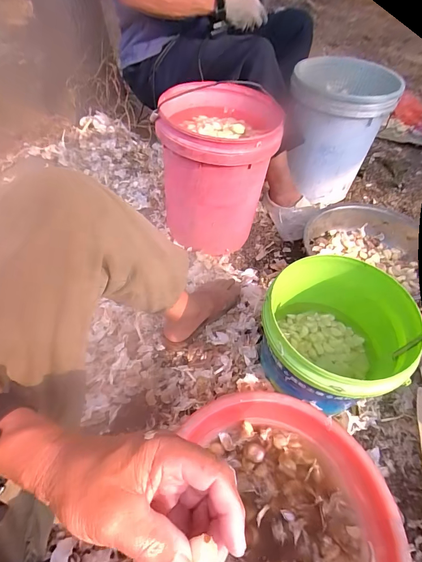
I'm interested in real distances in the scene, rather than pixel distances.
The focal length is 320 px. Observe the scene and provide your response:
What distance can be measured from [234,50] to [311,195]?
52.4 cm

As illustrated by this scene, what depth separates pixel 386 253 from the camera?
98.5 centimetres

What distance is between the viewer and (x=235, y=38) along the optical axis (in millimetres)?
878

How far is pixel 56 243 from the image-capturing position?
340mm

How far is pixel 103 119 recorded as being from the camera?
4.574 ft

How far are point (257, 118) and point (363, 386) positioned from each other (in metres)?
0.726

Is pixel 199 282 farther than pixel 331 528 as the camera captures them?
Yes

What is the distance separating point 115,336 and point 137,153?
0.908m

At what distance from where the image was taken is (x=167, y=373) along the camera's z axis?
0.734 m

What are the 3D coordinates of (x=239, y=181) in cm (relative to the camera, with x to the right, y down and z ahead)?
(6.6, -23.4, 74.7)

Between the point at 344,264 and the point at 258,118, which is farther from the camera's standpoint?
the point at 258,118

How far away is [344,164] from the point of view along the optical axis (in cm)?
104.6

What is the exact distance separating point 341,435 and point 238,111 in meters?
0.826

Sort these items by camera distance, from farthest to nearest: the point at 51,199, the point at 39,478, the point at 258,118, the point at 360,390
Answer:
the point at 258,118
the point at 360,390
the point at 51,199
the point at 39,478

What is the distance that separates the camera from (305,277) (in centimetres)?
66.9

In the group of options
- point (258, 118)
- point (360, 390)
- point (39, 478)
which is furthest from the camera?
point (258, 118)

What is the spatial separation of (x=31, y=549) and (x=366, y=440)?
61.1 cm

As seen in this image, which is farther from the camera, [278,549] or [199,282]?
[199,282]

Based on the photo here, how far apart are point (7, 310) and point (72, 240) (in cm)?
9.5

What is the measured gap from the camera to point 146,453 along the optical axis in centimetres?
22.3

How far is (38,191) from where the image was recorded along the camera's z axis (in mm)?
356

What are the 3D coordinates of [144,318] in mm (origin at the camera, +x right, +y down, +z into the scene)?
(-166, 93, 796)

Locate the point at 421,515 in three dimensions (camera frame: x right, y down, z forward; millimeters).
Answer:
(387, 432, 585)
